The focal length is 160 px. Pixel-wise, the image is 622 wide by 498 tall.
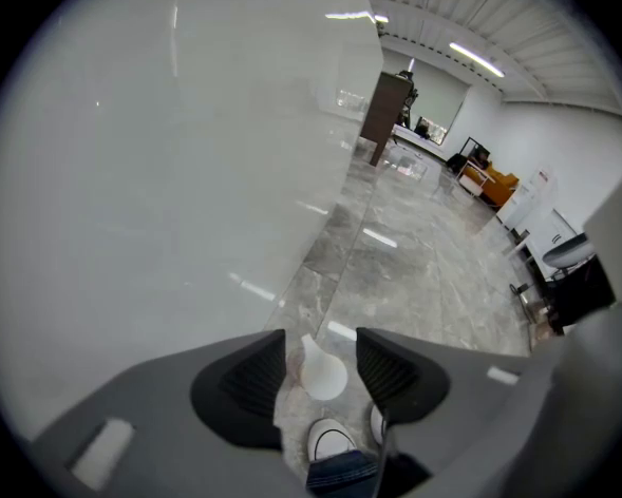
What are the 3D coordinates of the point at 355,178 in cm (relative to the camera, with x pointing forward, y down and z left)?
(96.9, -45.9, -28.5)

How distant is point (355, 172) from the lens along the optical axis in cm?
104.4

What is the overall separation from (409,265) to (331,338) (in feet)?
1.368

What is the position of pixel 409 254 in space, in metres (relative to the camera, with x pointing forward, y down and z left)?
(0.594, 0.022, -0.405)

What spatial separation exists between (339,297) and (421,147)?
5606mm

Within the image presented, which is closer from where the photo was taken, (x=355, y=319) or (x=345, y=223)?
(x=355, y=319)

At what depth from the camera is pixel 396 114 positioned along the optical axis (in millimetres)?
905

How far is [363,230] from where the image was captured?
63.7 centimetres

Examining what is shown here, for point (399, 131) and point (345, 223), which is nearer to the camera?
point (345, 223)

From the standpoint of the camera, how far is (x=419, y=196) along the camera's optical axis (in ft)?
3.434

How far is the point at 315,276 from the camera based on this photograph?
1.523 ft

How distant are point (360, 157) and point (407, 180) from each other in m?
0.472

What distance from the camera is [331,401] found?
268 millimetres

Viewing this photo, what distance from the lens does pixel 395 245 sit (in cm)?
61.5

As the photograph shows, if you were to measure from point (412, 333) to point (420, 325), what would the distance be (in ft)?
0.157

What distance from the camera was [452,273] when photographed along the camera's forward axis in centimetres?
57.3

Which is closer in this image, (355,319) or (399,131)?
(355,319)

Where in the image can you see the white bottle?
[323, 378]
